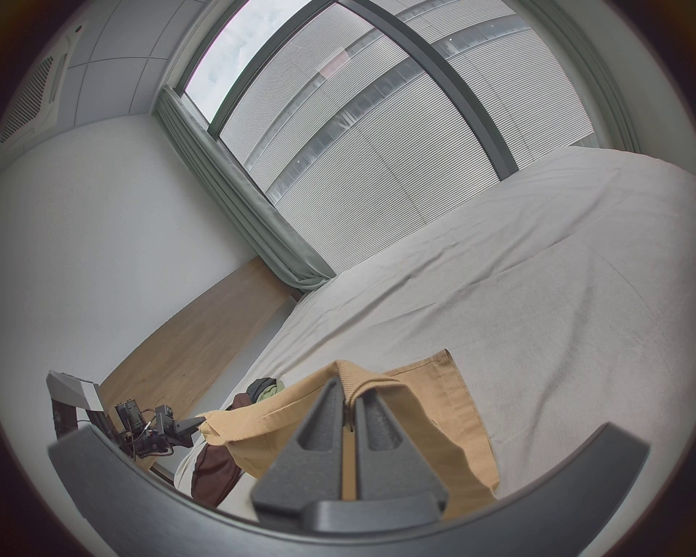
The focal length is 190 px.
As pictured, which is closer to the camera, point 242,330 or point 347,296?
point 347,296

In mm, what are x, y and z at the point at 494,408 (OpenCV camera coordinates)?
(183, 160, 165)

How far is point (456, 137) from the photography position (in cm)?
78.9

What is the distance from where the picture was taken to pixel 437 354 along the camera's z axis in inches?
11.41

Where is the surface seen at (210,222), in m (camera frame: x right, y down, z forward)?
(-1.020, -0.422, 1.172)

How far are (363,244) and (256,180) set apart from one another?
93.4 centimetres

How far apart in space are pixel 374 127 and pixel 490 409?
1.246m

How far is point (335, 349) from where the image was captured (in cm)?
54.2

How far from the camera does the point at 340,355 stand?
49.7 centimetres

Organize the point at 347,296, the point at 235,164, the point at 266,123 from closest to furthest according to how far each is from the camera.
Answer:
the point at 347,296 < the point at 266,123 < the point at 235,164

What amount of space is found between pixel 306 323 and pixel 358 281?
1.074 ft

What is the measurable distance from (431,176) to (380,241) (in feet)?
1.664

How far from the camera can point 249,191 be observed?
1.137 metres

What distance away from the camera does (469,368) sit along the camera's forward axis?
0.238m

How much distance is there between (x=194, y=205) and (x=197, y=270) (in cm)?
57.6

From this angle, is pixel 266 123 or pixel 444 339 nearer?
pixel 444 339

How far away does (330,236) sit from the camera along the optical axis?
4.198 feet

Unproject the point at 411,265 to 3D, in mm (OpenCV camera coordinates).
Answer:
(237, -52, 672)

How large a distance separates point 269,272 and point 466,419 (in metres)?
1.400

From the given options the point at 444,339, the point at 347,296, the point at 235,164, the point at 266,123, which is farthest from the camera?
the point at 235,164

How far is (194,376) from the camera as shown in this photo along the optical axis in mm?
694

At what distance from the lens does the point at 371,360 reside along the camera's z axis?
403 mm

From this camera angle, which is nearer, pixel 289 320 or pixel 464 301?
pixel 464 301
